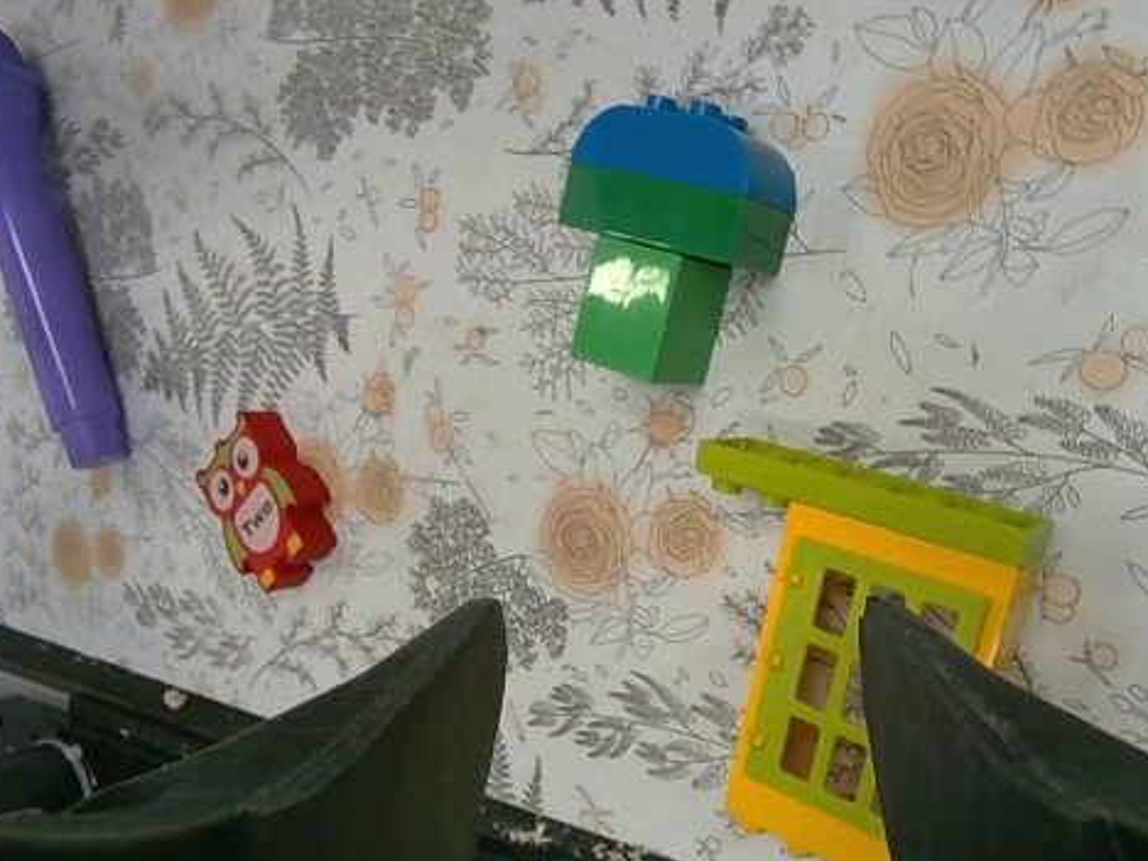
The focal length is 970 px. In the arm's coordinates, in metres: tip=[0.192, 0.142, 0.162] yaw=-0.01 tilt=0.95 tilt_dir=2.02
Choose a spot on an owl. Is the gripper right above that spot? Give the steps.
Owl: pixel (261, 489)
Where the gripper would land: (923, 551)
Offset right in the picture ≈ -0.291 m
Offset up in the picture ≈ 0.007 m
Picture right, in the arm's axes = (cos(yaw), sin(yaw)) = (cos(-0.01), sin(-0.01)) = (1.000, -0.010)
Picture up, in the arm's axes = (-sin(yaw), cos(yaw)) = (0.010, 1.000)
Move = offset right * picture right + offset up * picture up = -0.291 * (1.000, -0.010) + 0.007 * (0.010, 1.000) = (-0.291, 0.010) m
New position = tip + move = (0.192, 0.142) + (-0.291, 0.010) = (-0.099, 0.152) m
Distance to move = sqrt((-0.291)^2 + 0.010^2) = 0.291 m
Lined up (within 0.02 m)? 0.291 >= 0.02, so no
